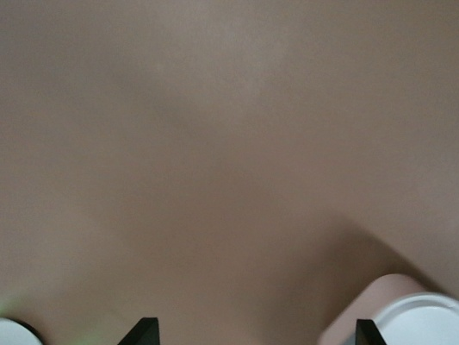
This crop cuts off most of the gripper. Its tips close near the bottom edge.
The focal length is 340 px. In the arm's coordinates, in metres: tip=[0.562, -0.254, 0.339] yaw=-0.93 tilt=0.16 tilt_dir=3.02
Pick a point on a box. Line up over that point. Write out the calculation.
Box: pixel (430, 344)
Going straight down, the gripper lands at: (296, 206)
Error right in the picture ~ 0.153 m
Error up in the picture ~ -0.123 m
Picture right, in the arm's axes = (cos(yaw), sin(yaw)) = (cos(-0.93), sin(-0.93)) = (0.598, -0.802)
Picture up, in the arm's axes = (-sin(yaw), cos(yaw)) = (0.802, 0.598)
Move = error right * picture right + error up * picture up = 0.153 * (0.598, -0.802) + (-0.123) * (0.802, 0.598) = (-0.007, -0.196) m
Goal = tip + move = (0.562, -0.254) + (-0.007, -0.196) = (0.555, -0.450) m
Distance to move = sqrt((-0.007)**2 + (-0.196)**2) = 0.196 m
Already lined up (within 0.02 m)? 0.196 >= 0.02, so no
